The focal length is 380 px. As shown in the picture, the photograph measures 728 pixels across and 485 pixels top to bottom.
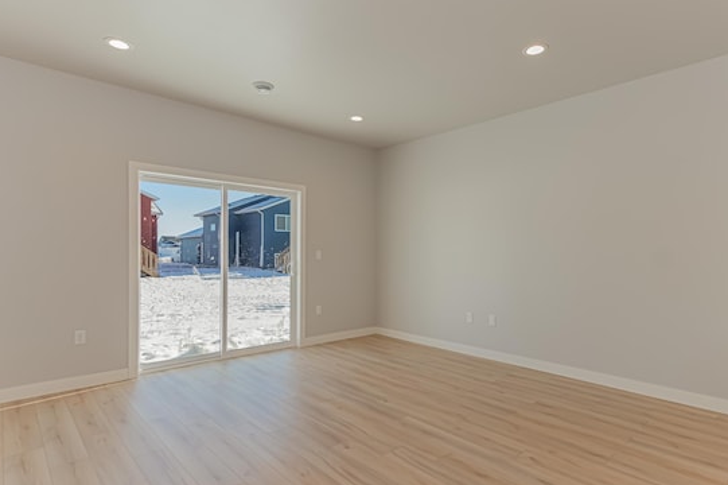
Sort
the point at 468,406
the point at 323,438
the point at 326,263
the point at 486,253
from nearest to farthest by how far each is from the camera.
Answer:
the point at 323,438
the point at 468,406
the point at 486,253
the point at 326,263

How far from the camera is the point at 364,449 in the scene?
2414 millimetres

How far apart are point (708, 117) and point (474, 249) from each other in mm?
2501

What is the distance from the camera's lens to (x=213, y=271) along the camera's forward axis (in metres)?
4.64

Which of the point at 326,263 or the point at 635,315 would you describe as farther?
the point at 326,263

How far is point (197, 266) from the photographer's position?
14.9 feet

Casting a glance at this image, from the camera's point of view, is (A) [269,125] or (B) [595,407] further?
(A) [269,125]

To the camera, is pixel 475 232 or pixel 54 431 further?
pixel 475 232

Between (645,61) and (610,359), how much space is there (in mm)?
2648

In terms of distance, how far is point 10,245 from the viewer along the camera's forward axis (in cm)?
342

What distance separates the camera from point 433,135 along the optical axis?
17.4 ft

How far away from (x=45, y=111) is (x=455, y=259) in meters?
4.43

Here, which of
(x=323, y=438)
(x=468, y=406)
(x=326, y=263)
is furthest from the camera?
(x=326, y=263)

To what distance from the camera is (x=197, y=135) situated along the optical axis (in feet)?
14.6

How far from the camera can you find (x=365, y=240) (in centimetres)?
598

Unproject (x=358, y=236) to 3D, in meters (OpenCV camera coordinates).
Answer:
(-0.07, -0.08, 5.89)

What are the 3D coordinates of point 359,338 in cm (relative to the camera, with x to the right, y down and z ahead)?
(-5, 144, 569)

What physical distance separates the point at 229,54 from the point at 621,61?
3.20 metres

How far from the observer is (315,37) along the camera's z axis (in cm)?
292

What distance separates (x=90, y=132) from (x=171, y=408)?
267cm

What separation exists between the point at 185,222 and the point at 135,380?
171 cm

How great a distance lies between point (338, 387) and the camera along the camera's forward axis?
359 centimetres

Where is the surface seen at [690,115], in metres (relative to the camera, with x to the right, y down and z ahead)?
(2.77, -1.07, 3.13)
